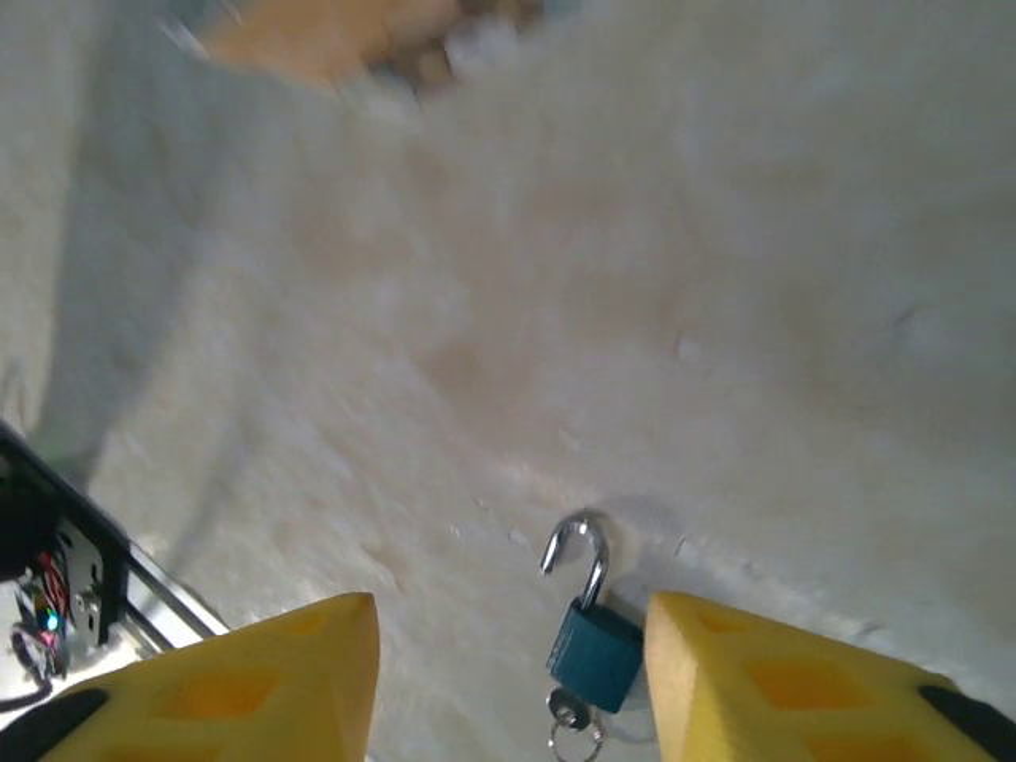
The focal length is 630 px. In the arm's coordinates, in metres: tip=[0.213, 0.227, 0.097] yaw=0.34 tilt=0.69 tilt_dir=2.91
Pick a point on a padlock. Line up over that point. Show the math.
Padlock: pixel (594, 659)
Going straight down, the gripper lands at: (697, 492)
Gap right in the image: about -0.025 m
Gap up in the image: about -0.050 m
Image right, in the arm's axes = (cos(yaw), sin(yaw)) = (cos(0.34), sin(0.34)) = (0.943, 0.333)
Image up, in the arm's axes = (-sin(yaw), cos(yaw)) = (-0.333, 0.943)
Move = gap right * image right + gap up * image up = -0.025 * (0.943, 0.333) + (-0.050) * (-0.333, 0.943) = (-0.007, -0.055) m
Target = tip + move = (0.213, 0.227) + (-0.007, -0.055) = (0.206, 0.172) m
Distance to move = sqrt((-0.007)^2 + (-0.055)^2) = 0.055 m
Already lined up (within 0.02 m)? 0.055 >= 0.02, so no
